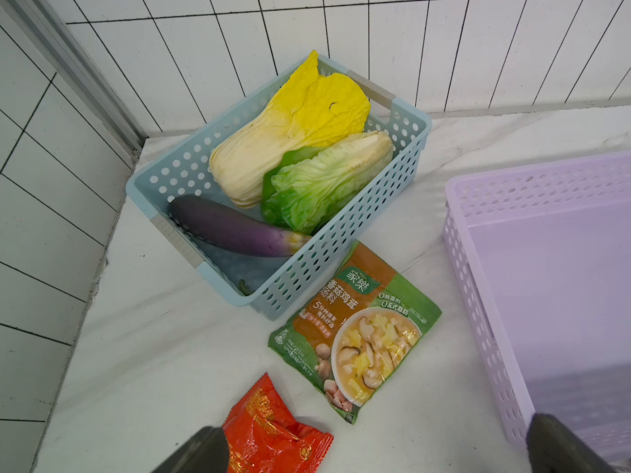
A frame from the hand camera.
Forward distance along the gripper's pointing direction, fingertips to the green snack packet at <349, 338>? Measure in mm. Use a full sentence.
For the fingertips to be even with the green snack packet at <349, 338>, the arm must advance 190 mm.
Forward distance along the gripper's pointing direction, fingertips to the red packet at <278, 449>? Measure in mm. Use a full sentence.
For the fingertips to be even with the red packet at <278, 449>, the arm must advance 110 mm.
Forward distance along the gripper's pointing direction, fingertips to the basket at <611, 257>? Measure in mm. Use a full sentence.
For the fingertips to be even with the basket at <611, 257>, the arm must advance 265 mm.
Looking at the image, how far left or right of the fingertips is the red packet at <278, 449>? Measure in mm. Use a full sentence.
The left/right gap between the gripper fingers and the red packet at <278, 449> measures 74 mm left.
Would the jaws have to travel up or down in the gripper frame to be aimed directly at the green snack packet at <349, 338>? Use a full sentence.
To aim directly at the green snack packet at <349, 338>, the end effector must shift, in its own frame, down.
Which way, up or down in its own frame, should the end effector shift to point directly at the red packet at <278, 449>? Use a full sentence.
For pointing at the red packet at <278, 449>, the required vertical shift in the gripper frame is down.
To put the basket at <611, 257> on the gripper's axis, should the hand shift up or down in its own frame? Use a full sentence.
To aim directly at the basket at <611, 257>, the end effector must shift, in its own frame, down.
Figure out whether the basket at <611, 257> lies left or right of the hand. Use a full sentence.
Aligning the TCP with the basket at <611, 257> requires a shift to the right.
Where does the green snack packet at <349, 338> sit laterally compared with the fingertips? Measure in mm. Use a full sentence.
Centering the tool tip on the green snack packet at <349, 338> calls for a sideways translation of 11 mm left.
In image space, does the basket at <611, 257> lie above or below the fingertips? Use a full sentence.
In the photo, the basket at <611, 257> is above the fingertips.
